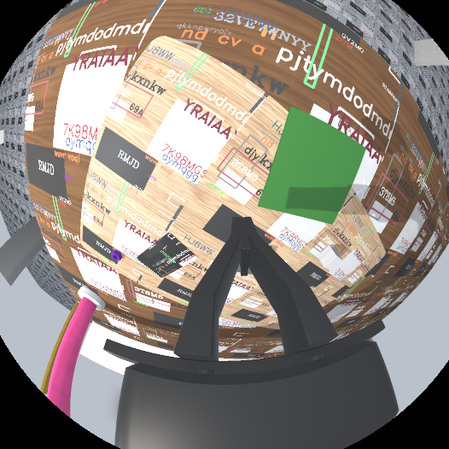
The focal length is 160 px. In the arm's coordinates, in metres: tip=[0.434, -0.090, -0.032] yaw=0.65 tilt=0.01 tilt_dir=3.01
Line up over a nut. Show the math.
Nut: pixel (115, 257)
Going straight down, the gripper lands at: (236, 196)
Gap right in the picture: about -0.191 m
Gap up in the picture: about -0.099 m
Picture right, in the arm's axes = (cos(yaw), sin(yaw)) = (cos(0.65), sin(0.65)) = (0.796, 0.605)
Picture up, in the arm's axes = (-sin(yaw), cos(yaw)) = (-0.605, 0.796)
Move = gap right * picture right + gap up * picture up = -0.191 * (0.796, 0.605) + (-0.099) * (-0.605, 0.796) = (-0.092, -0.194) m
New position = tip + move = (0.434, -0.090) + (-0.092, -0.194) = (0.342, -0.284) m
Length of the move = sqrt((-0.092)^2 + (-0.194)^2) = 0.215 m
Lined up before the move (within 0.02 m)? 0.215 >= 0.02, so no
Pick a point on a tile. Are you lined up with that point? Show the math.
Tile: pixel (311, 169)
Going straight down, the gripper lands at: (236, 196)
Gap right in the picture: about 0.080 m
Gap up in the picture: about 0.034 m
Picture right, in the arm's axes = (cos(yaw), sin(yaw)) = (cos(0.65), sin(0.65)) = (0.796, 0.605)
Picture up, in the arm's axes = (-sin(yaw), cos(yaw)) = (-0.605, 0.796)
Move = gap right * picture right + gap up * picture up = 0.080 * (0.796, 0.605) + 0.034 * (-0.605, 0.796) = (0.043, 0.075) m
New position = tip + move = (0.434, -0.090) + (0.043, 0.075) = (0.477, -0.015) m
Length of the move = sqrt(0.043^2 + 0.075^2) = 0.086 m
Lined up (within 0.02 m)? 0.086 >= 0.02, so no
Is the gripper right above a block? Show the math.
Block: pixel (329, 258)
Going straight down, the gripper lands at: (236, 196)
Gap right in the picture: about 0.134 m
Gap up in the picture: about -0.083 m
Picture right, in the arm's axes = (cos(yaw), sin(yaw)) = (cos(0.65), sin(0.65)) = (0.796, 0.605)
Picture up, in the arm's axes = (-sin(yaw), cos(yaw)) = (-0.605, 0.796)
Move = gap right * picture right + gap up * picture up = 0.134 * (0.796, 0.605) + (-0.083) * (-0.605, 0.796) = (0.157, 0.015) m
New position = tip + move = (0.434, -0.090) + (0.157, 0.015) = (0.591, -0.075) m
Length of the move = sqrt(0.157^2 + 0.015^2) = 0.158 m
Lined up (within 0.02 m)? 0.158 >= 0.02, so no
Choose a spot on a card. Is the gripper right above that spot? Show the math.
Card: pixel (166, 255)
Going straight down, the gripper lands at: (236, 196)
Gap right in the picture: about -0.094 m
Gap up in the picture: about -0.088 m
Picture right, in the arm's axes = (cos(yaw), sin(yaw)) = (cos(0.65), sin(0.65)) = (0.796, 0.605)
Picture up, in the arm's axes = (-sin(yaw), cos(yaw)) = (-0.605, 0.796)
Move = gap right * picture right + gap up * picture up = -0.094 * (0.796, 0.605) + (-0.088) * (-0.605, 0.796) = (-0.022, -0.127) m
New position = tip + move = (0.434, -0.090) + (-0.022, -0.127) = (0.412, -0.217) m
Length of the move = sqrt((-0.022)^2 + (-0.127)^2) = 0.129 m
Lined up (within 0.02 m)? 0.129 >= 0.02, so no
